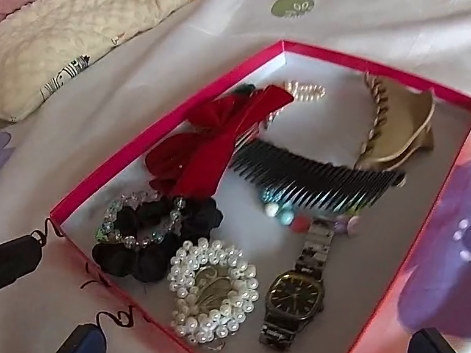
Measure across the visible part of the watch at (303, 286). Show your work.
Actual size ~ 2.7 cm
Edges: (282, 273), (323, 299)
Size in the image = sqrt((323 - 282)**2 + (299 - 273)**2) = 49 px
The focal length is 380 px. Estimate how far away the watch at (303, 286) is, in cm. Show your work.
Distance = focal length * actual size / size in the image = 380 * 2.7 / 49 = 20.9 cm
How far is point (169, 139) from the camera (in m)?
0.279
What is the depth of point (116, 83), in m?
0.392
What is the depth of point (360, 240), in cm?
22.7
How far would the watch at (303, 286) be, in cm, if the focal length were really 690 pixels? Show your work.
Distance = focal length * actual size / size in the image = 690 * 2.7 / 49 = 38.0 cm
